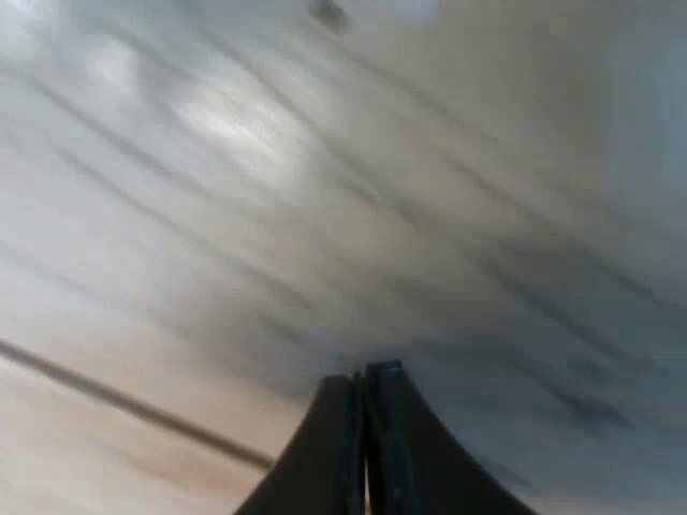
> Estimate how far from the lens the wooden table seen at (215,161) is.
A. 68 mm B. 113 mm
B.
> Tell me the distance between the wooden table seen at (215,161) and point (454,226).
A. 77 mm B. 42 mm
B.
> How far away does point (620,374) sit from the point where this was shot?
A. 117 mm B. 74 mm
A.
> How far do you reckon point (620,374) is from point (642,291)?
17 mm
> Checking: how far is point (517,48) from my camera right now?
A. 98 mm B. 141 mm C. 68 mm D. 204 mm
A.
